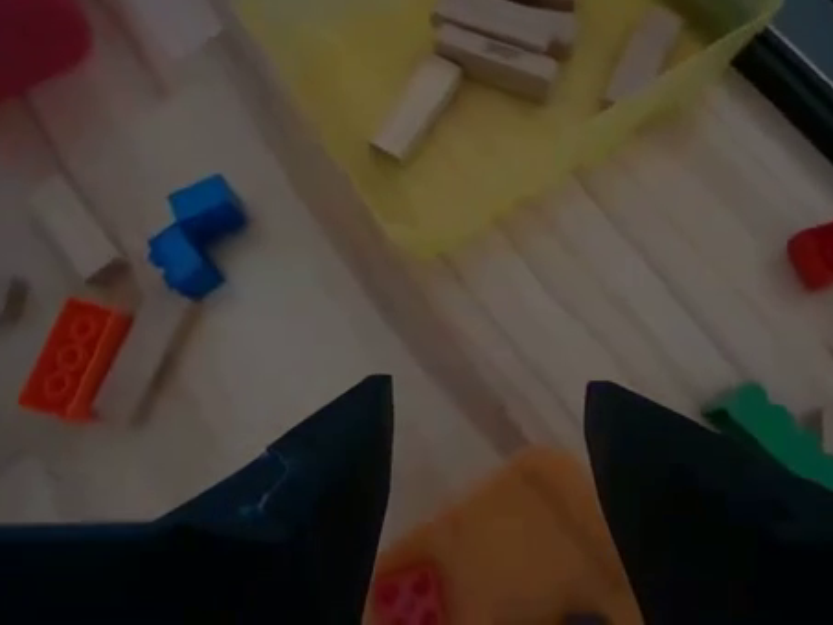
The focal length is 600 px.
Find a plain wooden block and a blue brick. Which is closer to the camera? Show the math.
Plain wooden block: pixel (431, 85), depth ≈ 36.6 cm
Blue brick: pixel (206, 204), depth ≈ 33.2 cm
Depths: 33.2 < 36.6
Answer: blue brick
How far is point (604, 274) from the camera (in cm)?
34.5
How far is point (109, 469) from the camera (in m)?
0.325
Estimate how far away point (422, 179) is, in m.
0.366
